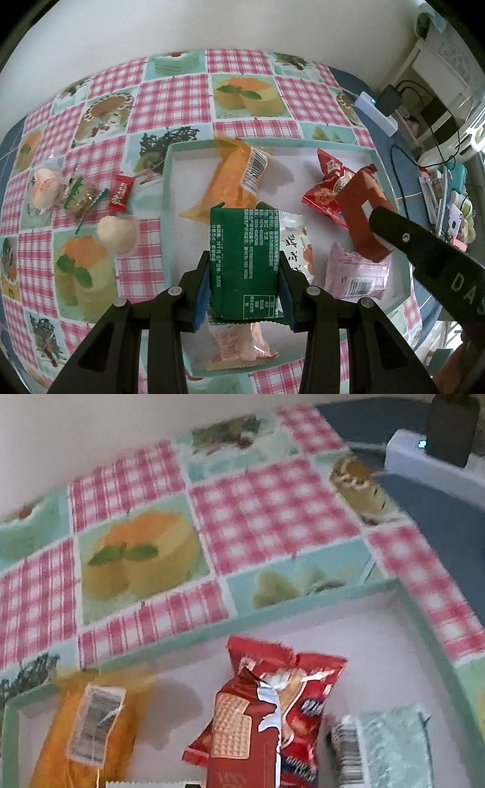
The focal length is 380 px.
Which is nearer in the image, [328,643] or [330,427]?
[328,643]

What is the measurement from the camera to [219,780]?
104mm

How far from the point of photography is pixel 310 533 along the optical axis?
1.005 ft

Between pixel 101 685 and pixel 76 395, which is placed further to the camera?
pixel 76 395

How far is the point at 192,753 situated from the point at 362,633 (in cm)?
13.1

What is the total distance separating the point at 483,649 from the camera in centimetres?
22.3

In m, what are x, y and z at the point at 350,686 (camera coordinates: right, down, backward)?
(0.066, 0.056, -0.221)

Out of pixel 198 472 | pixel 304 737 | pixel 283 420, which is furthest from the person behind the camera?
pixel 283 420

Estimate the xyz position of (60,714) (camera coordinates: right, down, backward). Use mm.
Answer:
(-108, 67, -197)

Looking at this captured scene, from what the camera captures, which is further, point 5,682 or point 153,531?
point 153,531

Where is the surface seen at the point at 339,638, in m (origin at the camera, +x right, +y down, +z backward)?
(0.063, 0.029, -0.239)

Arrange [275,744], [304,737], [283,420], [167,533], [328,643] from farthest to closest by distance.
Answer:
[283,420] > [167,533] > [328,643] > [304,737] > [275,744]

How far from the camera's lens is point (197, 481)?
36.8cm

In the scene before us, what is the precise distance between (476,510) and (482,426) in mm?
205

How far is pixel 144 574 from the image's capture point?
312 millimetres

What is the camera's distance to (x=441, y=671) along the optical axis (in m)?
0.203

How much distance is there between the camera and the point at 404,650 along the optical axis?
0.747ft

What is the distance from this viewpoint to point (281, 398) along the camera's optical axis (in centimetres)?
43.1

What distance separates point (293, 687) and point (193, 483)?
0.249 m

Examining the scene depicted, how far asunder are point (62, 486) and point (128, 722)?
0.313 meters

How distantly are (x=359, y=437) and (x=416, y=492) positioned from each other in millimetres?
102

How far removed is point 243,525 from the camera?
32.5 centimetres

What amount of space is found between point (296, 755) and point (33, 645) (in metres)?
0.241
